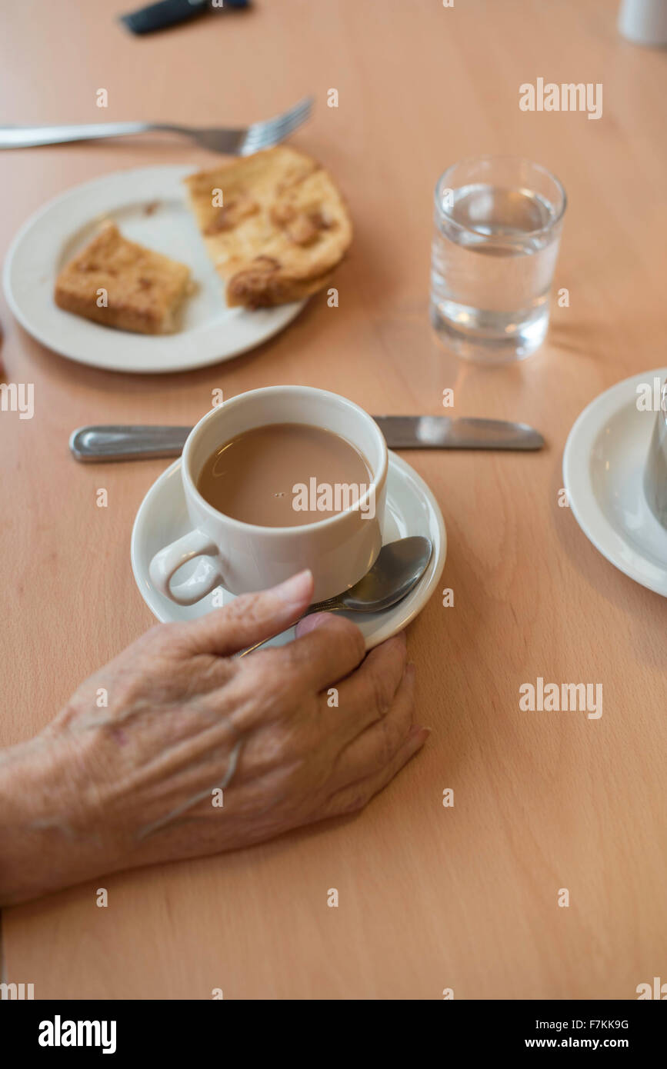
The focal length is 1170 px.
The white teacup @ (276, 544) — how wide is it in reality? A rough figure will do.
Maybe 9 centimeters.

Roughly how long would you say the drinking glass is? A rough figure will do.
That's around 11 centimeters.

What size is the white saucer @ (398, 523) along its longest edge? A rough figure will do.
I'd say 14 centimeters.

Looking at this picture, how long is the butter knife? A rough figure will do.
That's around 23 centimeters.

